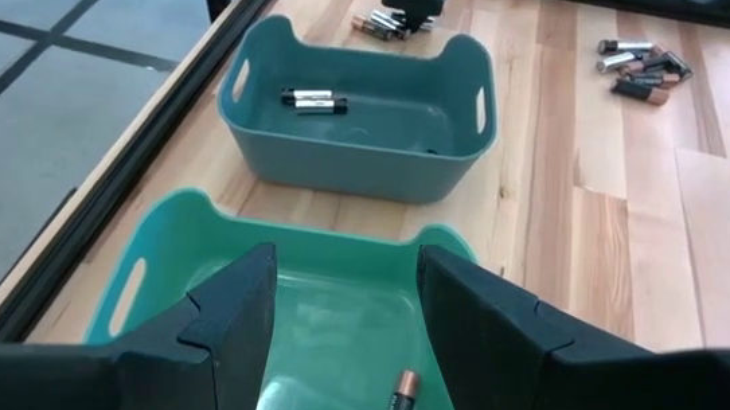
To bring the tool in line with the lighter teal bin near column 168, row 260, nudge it left.
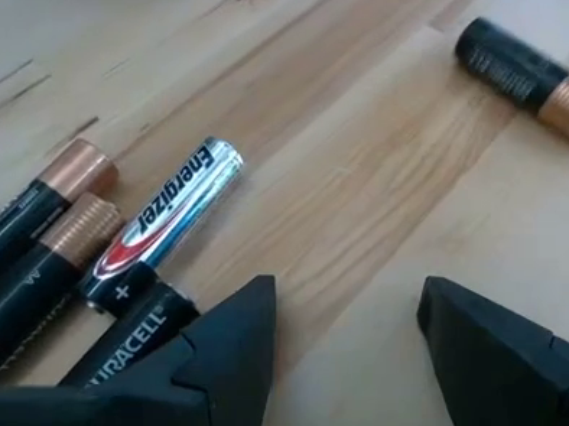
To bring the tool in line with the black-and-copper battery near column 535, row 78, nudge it right.
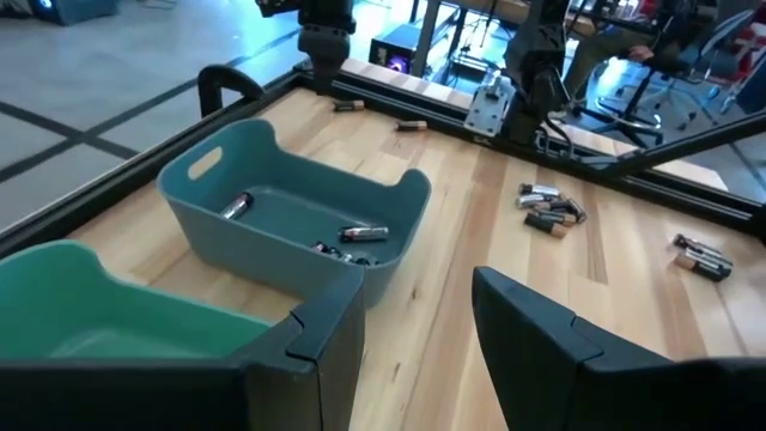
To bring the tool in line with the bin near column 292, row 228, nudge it left.
